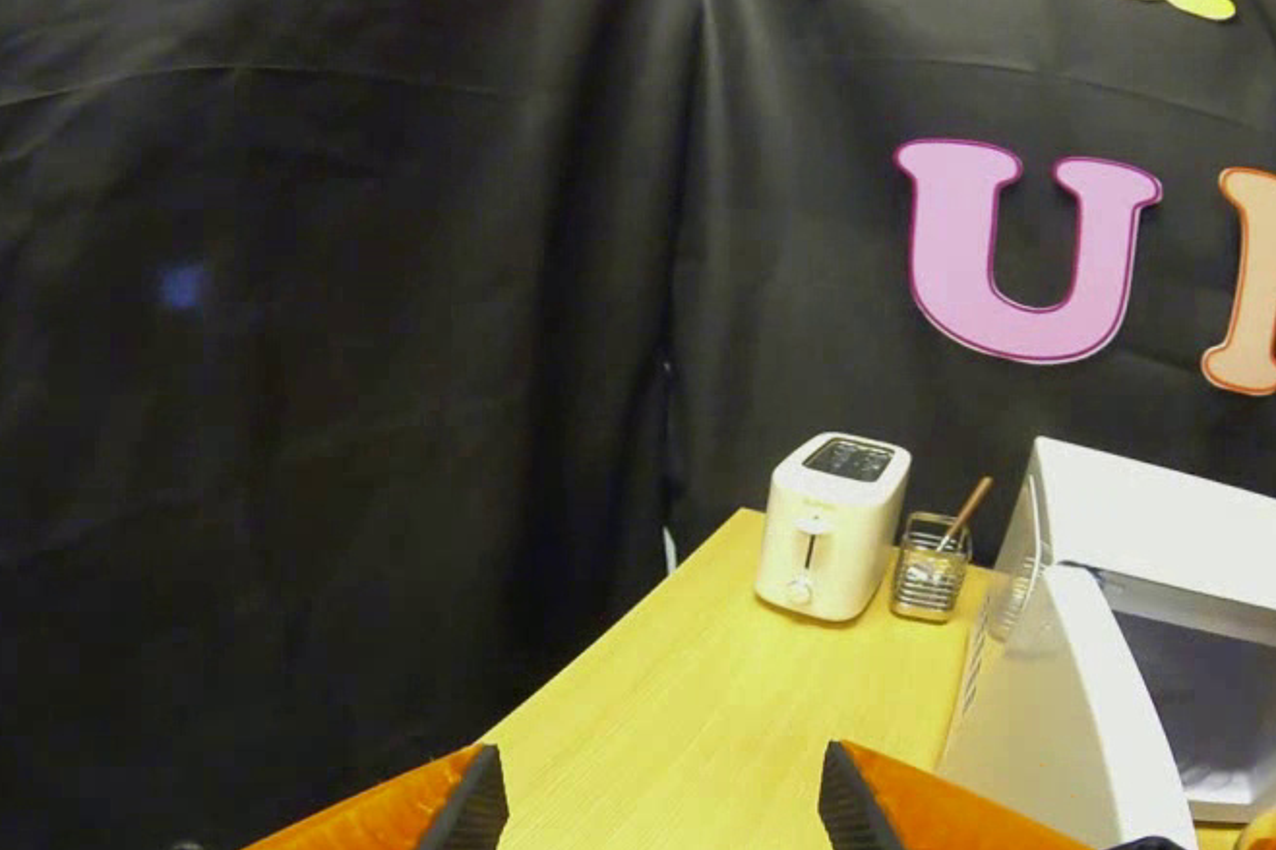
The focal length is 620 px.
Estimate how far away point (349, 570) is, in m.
0.502
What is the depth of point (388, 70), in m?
0.381
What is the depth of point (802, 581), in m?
0.593
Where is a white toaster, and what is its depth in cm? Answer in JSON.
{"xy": [831, 527], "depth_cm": 56.8}
